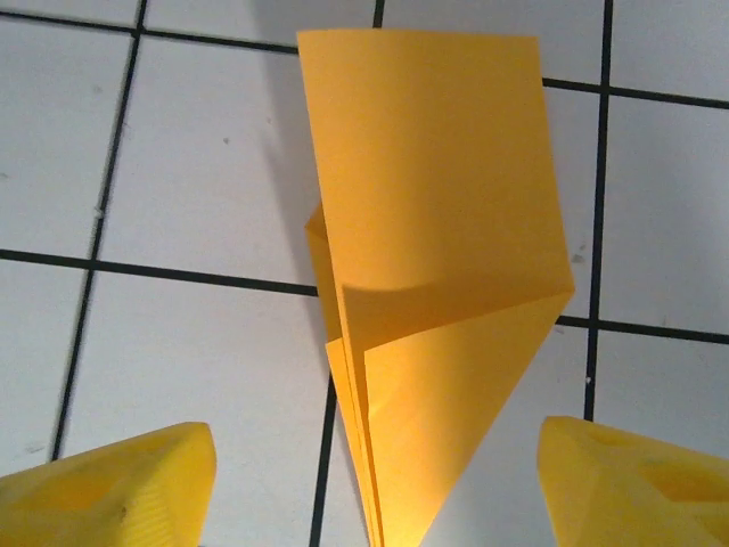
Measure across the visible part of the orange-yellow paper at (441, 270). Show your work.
Physical size: about 15.6 cm
Edge pixels: (406, 31), (470, 458)
Size in pixels = sqrt((470 - 406)^2 + (458 - 31)^2) = 432 px
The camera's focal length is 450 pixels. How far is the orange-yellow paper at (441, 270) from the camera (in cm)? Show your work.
Distance from the camera = focal length * physical size / size in pixels = 450 * 15.6 / 432 = 16.2 cm
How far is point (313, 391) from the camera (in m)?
0.172
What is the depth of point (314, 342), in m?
0.174
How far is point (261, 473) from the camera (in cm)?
16.7
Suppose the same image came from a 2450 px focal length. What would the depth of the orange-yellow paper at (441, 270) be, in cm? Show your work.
Distance from the camera = focal length * physical size / size in pixels = 2450 * 15.6 / 432 = 88.5 cm
